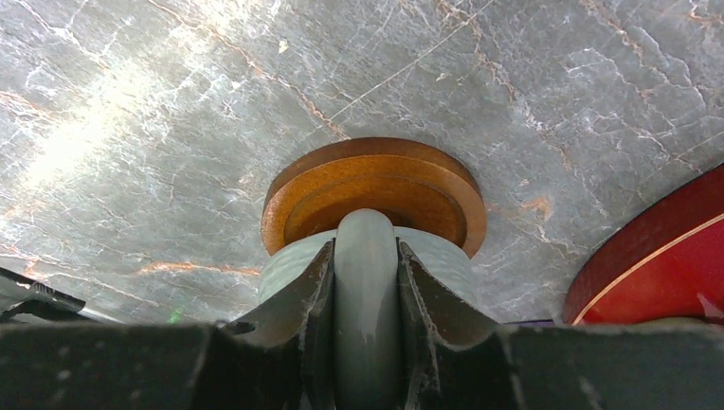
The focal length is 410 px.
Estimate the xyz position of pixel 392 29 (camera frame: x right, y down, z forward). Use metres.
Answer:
(0.010, -0.059, 0.137)

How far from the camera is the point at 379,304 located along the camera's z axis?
106 millimetres

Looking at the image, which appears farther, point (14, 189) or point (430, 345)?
point (14, 189)

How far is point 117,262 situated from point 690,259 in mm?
333

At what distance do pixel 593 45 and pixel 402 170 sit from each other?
83 millimetres

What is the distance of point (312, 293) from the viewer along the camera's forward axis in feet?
0.312

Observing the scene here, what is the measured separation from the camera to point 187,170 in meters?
0.182

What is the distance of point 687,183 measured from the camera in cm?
19.3

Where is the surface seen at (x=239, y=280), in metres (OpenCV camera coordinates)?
(-0.074, 0.046, 0.248)

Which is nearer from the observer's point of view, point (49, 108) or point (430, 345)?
point (430, 345)

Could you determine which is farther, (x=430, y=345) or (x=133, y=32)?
(x=133, y=32)

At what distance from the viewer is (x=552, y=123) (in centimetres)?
16.6

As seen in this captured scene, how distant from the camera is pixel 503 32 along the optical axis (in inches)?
5.43

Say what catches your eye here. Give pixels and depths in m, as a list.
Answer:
- brown coaster (378, 179): 0.172 m

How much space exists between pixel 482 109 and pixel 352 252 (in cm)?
8.5

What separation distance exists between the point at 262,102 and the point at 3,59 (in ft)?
0.287

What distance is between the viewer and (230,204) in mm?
198

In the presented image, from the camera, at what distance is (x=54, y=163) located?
17.8 centimetres
